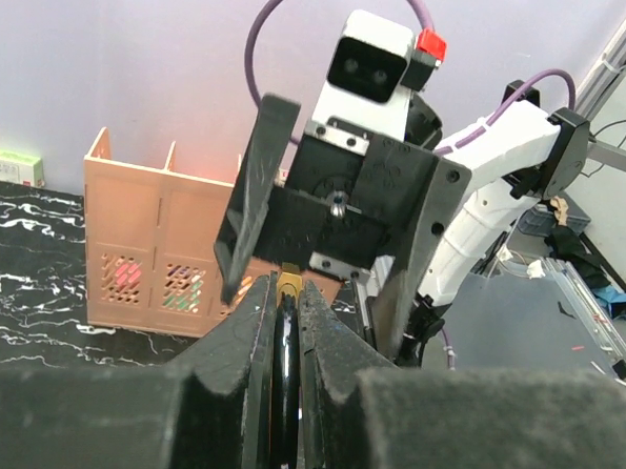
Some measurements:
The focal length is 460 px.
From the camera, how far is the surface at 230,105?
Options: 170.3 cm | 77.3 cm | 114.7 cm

77.3 cm

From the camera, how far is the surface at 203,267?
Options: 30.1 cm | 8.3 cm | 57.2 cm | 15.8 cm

57.2 cm

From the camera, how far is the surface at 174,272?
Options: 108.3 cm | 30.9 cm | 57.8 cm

57.8 cm

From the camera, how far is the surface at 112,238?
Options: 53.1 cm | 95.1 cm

53.1 cm

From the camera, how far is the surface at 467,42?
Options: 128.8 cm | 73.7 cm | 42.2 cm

73.7 cm

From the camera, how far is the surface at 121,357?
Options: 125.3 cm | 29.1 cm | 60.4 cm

60.4 cm

